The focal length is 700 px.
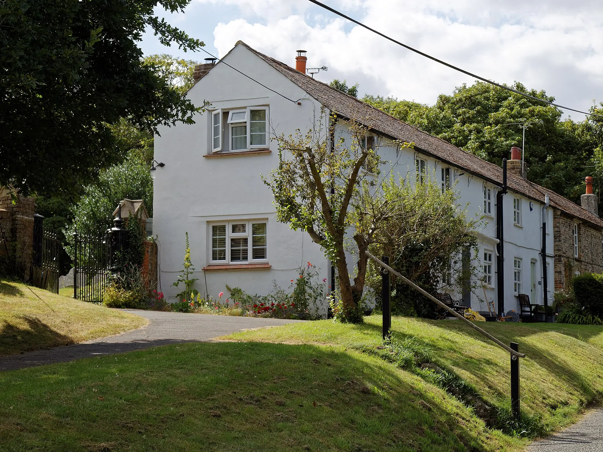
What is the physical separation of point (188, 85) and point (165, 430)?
34033 mm

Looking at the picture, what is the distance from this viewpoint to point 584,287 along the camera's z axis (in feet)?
81.2

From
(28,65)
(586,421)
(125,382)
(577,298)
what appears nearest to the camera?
(125,382)

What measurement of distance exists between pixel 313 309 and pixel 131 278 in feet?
17.8

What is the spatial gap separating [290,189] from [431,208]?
162 inches

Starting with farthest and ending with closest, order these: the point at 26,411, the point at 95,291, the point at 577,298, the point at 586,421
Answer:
the point at 577,298 > the point at 95,291 > the point at 586,421 > the point at 26,411

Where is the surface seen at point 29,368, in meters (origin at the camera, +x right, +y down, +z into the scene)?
(-3.42, 1.79, 8.75)

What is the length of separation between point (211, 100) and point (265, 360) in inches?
567

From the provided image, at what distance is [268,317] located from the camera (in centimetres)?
1906

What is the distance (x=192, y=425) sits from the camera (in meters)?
6.77

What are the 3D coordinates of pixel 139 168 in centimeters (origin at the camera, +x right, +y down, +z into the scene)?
(-704, -250, 3034)

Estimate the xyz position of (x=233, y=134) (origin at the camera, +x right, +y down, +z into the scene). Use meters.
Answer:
(-2.13, -2.87, 21.96)

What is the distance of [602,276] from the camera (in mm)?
24756

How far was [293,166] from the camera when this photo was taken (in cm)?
1359

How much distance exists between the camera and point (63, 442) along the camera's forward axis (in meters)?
5.79

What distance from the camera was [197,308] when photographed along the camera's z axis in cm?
2024

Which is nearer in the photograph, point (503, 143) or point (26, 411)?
point (26, 411)

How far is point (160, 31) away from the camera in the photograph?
41.4 feet

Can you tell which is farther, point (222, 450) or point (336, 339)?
point (336, 339)

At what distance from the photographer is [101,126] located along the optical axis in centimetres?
1208

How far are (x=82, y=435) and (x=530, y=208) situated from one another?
95.6 ft

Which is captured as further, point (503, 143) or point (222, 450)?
point (503, 143)

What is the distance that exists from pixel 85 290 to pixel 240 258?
467 centimetres
